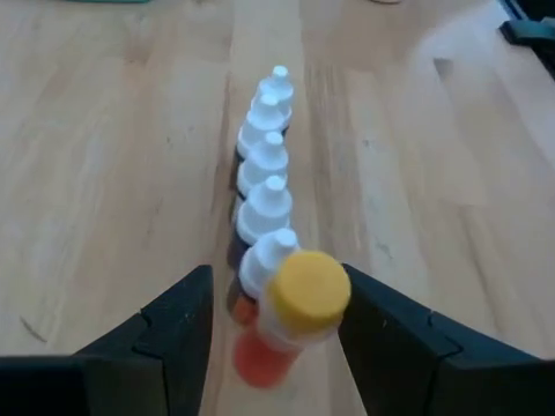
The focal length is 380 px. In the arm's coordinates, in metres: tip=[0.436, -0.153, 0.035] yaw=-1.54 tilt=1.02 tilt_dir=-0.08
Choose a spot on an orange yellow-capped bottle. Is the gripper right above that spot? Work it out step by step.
Orange yellow-capped bottle: pixel (285, 318)
Spot straight below the gripper: (270, 276)
Gap right in the picture ≈ -0.004 m
Gap up in the picture ≈ -0.022 m
Picture right, in the arm's axes = (cos(yaw), sin(yaw)) = (cos(-1.54), sin(-1.54)) = (0.031, -1.000)
Picture up, in the arm's axes = (-sin(yaw), cos(yaw)) = (1.000, 0.031)
Move = gap right × picture right + gap up × picture up = -0.004 × (0.031, -1.000) + (-0.022) × (1.000, 0.031) = (-0.022, 0.003) m
Goal = tip + move = (0.436, -0.153) + (-0.022, 0.003) = (0.414, -0.150) m
Distance to move = √((-0.022)² + 0.003²) = 0.022 m
Lined up (within 0.02 m)? 0.022 ≥ 0.02, so no
